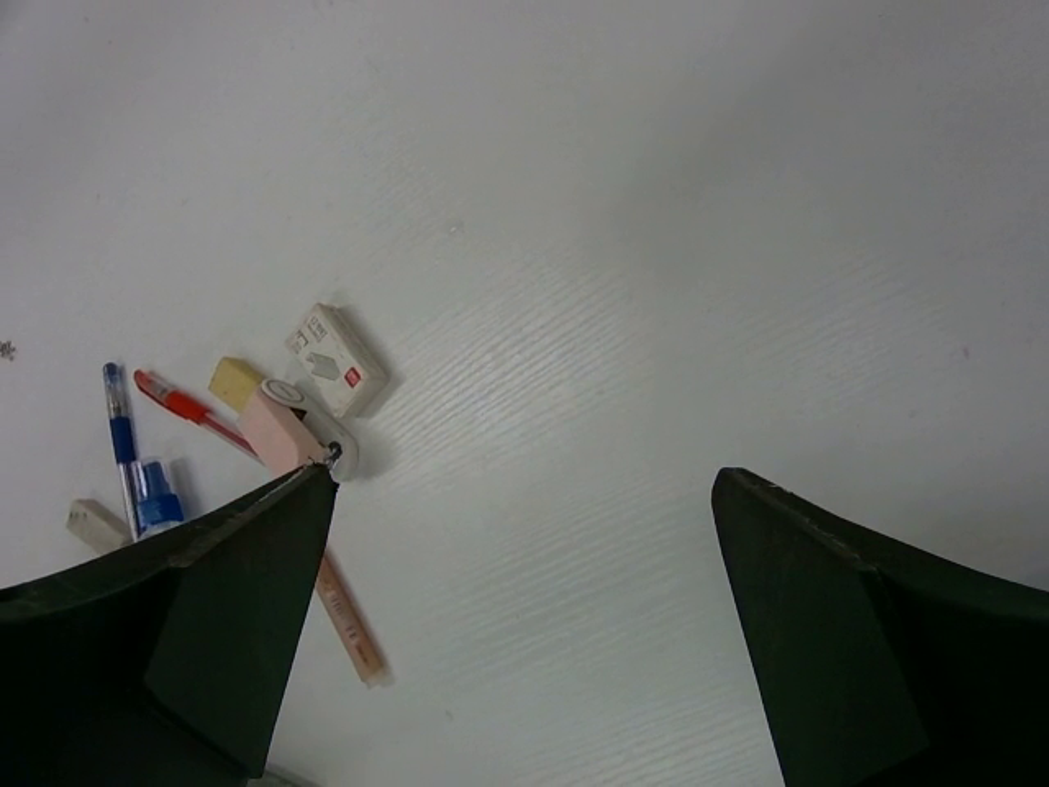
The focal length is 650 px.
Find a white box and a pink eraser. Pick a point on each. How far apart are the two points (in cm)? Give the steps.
White box: at (348, 377), depth ≈ 32.2 cm
Pink eraser: at (286, 446), depth ≈ 30.9 cm
Gap across the image ≈ 4.3 cm
Depth gap = 32.2 - 30.9 = 1.3 cm
Total distance = √(gap across the image² + depth gap²) = √(4.3² + 1.3²) = 4.5 cm
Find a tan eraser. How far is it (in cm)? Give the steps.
Pixel: (235, 381)
Edge pixels: (221, 399), (246, 362)
Apparent size = √((246 - 221)² + (399 - 362)²) = 45 px
Physical size ≈ 2.5 cm
Distance from the camera = focal length × physical size / apparent size = 650 × 2.5 / 45 = 36.1 cm
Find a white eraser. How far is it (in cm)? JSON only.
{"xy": [100, 528], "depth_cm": 40.2}
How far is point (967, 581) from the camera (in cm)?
8.0
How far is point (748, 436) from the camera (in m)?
0.26
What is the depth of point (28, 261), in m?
0.46
